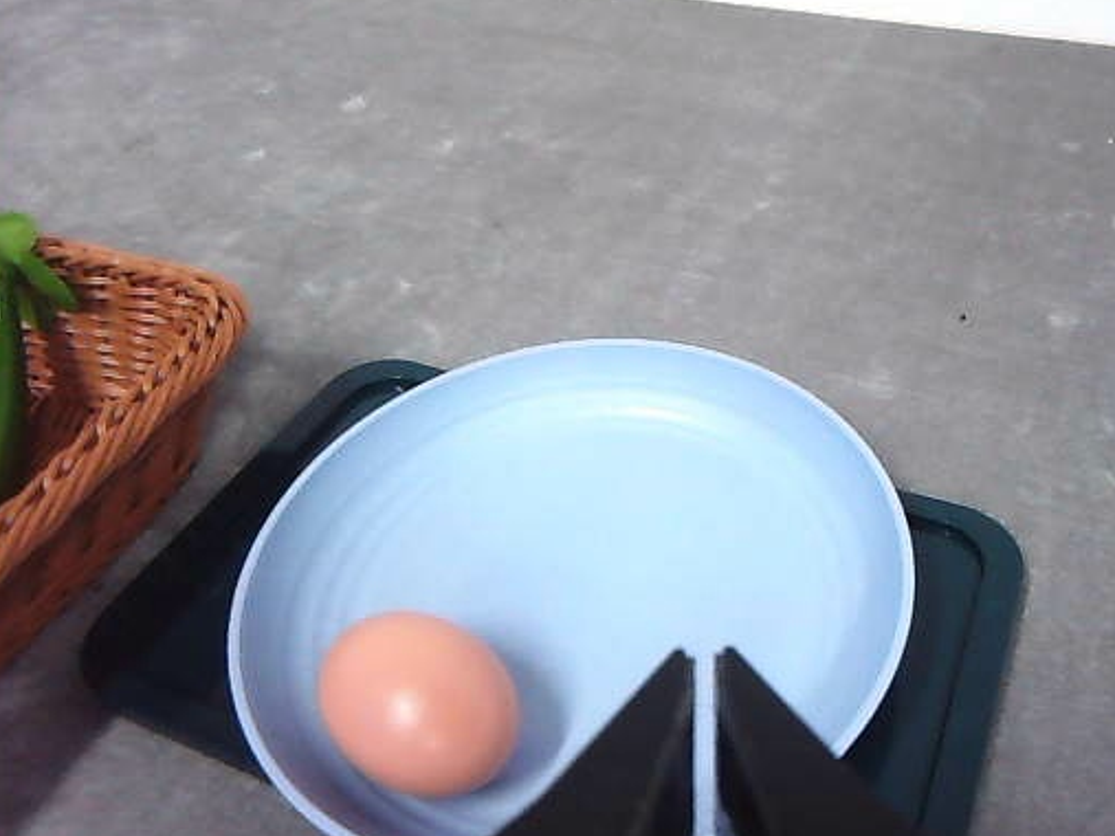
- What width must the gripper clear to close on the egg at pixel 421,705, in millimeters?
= 55
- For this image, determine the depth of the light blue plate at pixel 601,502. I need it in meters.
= 0.344
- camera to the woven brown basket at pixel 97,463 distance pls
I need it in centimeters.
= 29.5
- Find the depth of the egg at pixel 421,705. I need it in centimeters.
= 24.8
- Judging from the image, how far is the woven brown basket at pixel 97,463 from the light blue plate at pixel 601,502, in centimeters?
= 15.2
